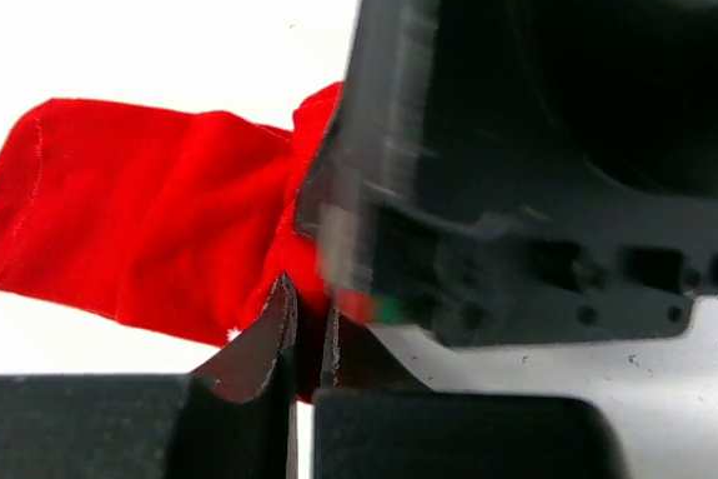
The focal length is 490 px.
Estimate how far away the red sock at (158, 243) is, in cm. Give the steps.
Real size ≈ 8.4 cm
Edges: (151, 110), (164, 332)
Size in pixels = √((164 − 151)² + (332 − 110)²) = 222 px
Distance = focal length × real size / size in pixels = 490 × 8.4 / 222 = 18.5 cm
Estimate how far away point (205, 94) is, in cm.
18.9
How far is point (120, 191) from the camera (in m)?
0.181
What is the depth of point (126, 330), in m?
0.177
